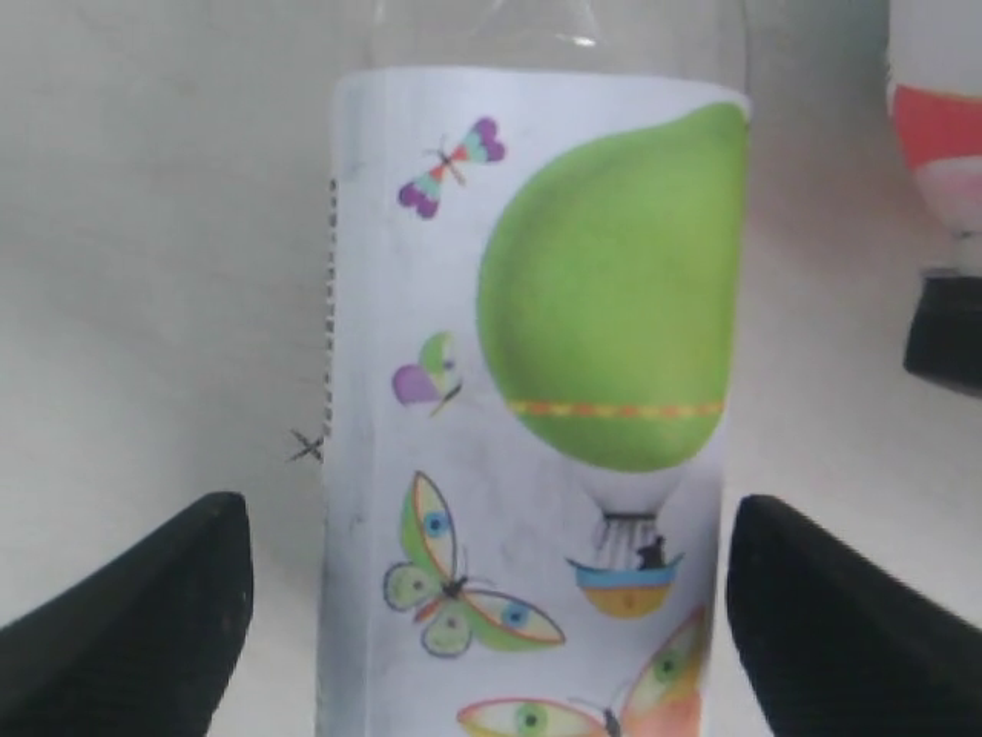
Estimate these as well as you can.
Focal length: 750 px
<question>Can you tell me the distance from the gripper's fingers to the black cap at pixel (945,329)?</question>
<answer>Around 80 millimetres, I'd say.</answer>
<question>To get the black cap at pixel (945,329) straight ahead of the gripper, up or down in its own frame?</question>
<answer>Move up.</answer>
